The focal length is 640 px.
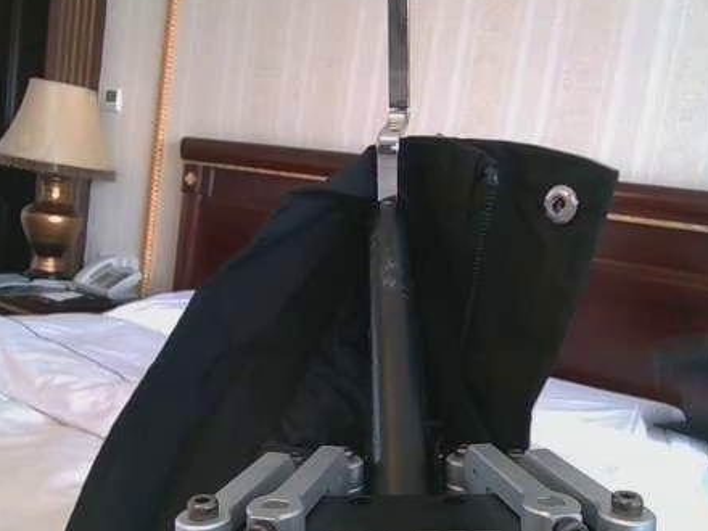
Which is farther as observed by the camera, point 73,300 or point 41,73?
point 41,73

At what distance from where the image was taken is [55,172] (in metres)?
2.390

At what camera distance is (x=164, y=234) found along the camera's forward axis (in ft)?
8.113

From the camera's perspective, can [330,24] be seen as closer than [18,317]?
No

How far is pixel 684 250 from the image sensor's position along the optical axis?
1539 millimetres

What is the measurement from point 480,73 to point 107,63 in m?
1.604

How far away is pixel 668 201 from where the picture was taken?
155.4 cm

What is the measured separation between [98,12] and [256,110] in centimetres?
93.3

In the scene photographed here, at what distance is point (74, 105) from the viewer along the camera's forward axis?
234.1 cm

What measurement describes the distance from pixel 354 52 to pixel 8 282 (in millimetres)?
1462

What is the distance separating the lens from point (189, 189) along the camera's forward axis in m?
2.312

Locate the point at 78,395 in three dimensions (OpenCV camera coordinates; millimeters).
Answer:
(-496, 233, 1130)

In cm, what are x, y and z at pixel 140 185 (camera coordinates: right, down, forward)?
(-84.6, -31.5, 253.9)

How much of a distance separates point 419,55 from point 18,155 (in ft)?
4.782

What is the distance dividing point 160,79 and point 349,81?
33.60 inches

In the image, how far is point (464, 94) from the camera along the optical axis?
6.155 feet

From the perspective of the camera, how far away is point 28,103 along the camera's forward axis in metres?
2.354

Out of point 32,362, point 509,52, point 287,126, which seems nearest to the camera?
point 32,362

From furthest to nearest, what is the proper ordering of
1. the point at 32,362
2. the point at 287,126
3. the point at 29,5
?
the point at 29,5 → the point at 287,126 → the point at 32,362

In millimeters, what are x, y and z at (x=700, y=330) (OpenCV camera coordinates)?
(850, 160, 1530)

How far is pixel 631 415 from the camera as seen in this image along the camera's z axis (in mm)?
1399

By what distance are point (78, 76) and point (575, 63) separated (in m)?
2.025

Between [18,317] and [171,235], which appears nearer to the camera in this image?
[18,317]
